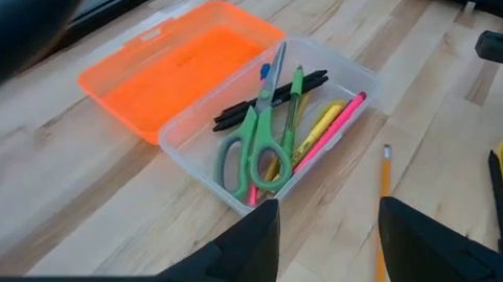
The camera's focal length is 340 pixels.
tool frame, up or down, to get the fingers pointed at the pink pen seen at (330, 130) Down.
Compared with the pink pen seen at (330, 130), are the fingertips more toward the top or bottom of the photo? Bottom.
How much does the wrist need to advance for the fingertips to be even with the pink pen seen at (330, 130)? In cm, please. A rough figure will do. 24 centimetres.
